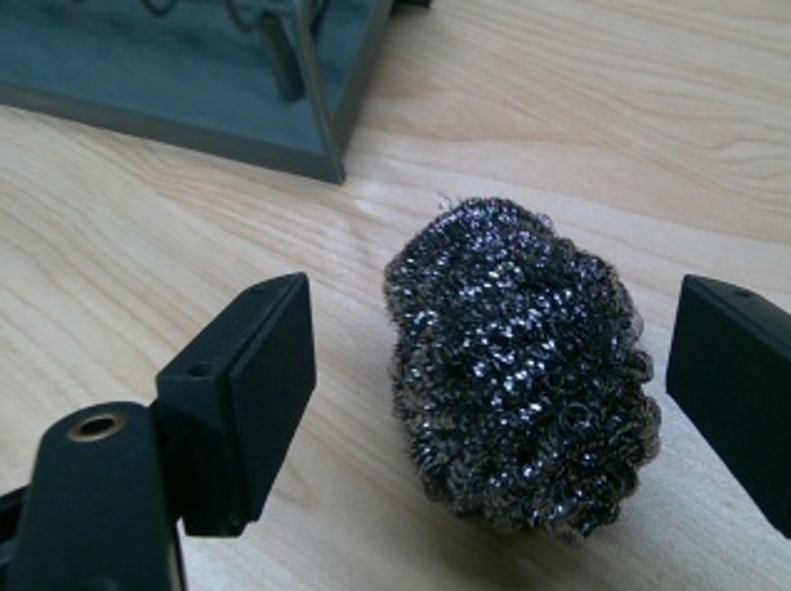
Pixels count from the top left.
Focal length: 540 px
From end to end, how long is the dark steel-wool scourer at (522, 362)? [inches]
3
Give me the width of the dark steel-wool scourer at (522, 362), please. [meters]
0.05
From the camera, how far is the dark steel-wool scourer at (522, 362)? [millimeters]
95
